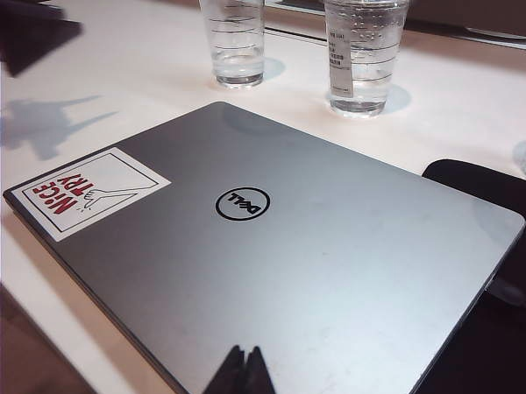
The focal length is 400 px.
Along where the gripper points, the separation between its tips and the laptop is 12.6 cm.
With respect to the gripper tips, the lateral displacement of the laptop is 0.9 cm to the right.
